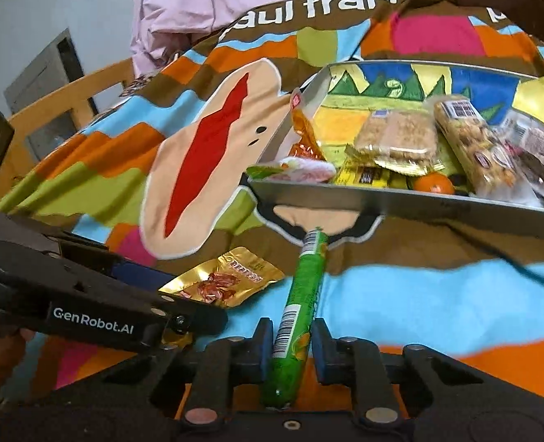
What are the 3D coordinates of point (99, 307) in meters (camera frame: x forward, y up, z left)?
(0.089, -0.027, 0.059)

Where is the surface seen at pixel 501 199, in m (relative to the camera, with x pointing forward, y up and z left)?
(0.177, 0.020, -0.164)

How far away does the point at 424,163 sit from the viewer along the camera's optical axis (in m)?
0.23

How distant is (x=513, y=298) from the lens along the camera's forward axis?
0.451 feet

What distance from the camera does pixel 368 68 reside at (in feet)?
1.24

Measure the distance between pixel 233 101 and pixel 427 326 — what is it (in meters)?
0.37

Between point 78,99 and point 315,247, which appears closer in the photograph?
point 315,247

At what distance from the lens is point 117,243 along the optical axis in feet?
0.84

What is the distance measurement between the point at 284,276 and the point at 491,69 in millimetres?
371

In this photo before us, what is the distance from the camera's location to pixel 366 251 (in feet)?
0.67

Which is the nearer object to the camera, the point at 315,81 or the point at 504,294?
the point at 504,294

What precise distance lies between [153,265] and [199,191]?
0.10 m

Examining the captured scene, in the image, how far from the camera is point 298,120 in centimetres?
29.7

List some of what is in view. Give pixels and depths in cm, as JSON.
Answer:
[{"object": "green sausage stick", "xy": [298, 311], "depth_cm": 14.3}]

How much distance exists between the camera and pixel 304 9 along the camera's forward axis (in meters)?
0.48

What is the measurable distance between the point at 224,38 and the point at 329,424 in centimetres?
61.0

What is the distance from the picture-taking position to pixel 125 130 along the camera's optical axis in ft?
1.26

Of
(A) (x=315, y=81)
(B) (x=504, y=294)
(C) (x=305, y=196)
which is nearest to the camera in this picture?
(B) (x=504, y=294)
